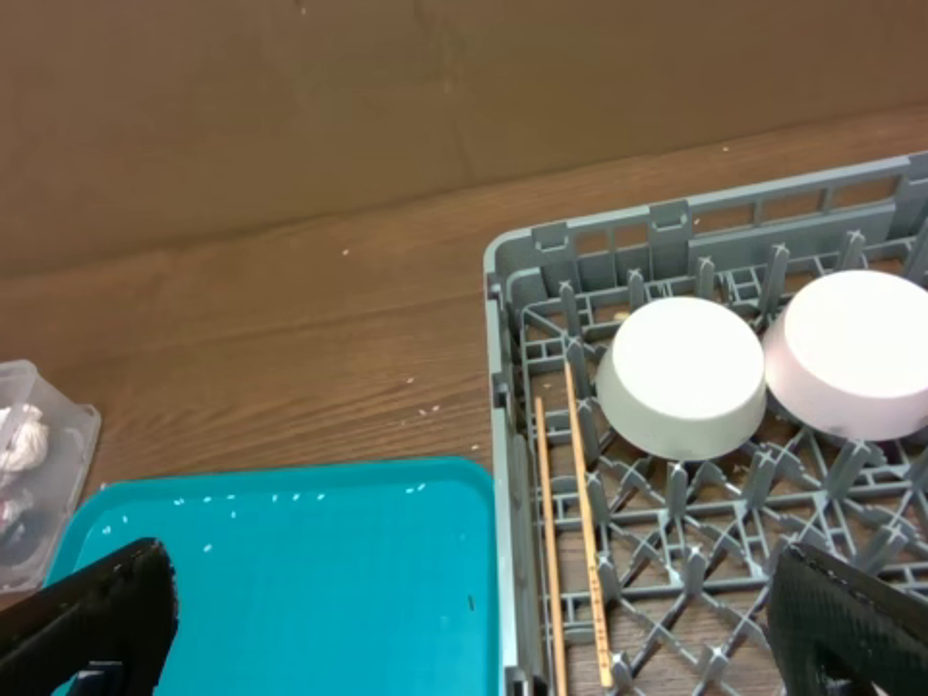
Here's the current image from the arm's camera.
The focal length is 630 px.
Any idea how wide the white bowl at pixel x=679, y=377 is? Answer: 0.108 meters
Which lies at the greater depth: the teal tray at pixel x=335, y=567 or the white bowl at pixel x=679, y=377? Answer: the teal tray
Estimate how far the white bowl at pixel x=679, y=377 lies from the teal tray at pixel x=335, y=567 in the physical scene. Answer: 0.303 meters
